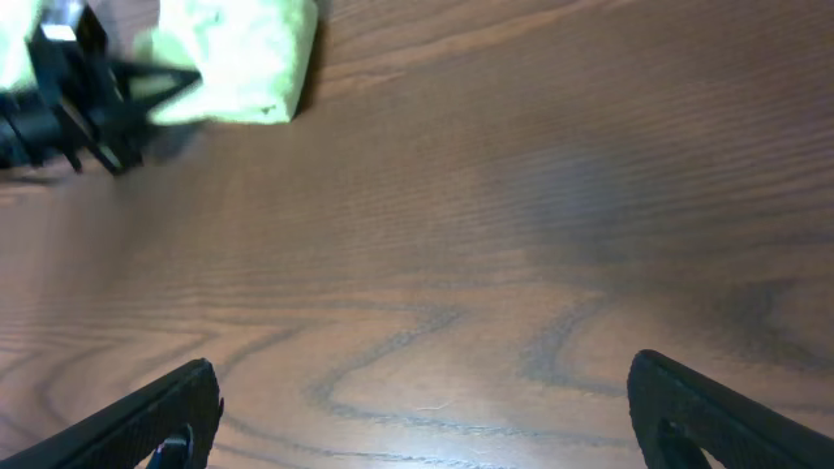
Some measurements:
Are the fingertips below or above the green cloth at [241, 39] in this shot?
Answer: below
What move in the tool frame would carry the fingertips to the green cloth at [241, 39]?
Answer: 14.3 cm to the left, then 7.2 cm up, then 30.8 cm forward
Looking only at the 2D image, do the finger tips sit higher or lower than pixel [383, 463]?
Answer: higher
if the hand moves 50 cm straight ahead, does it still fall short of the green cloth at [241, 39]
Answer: no
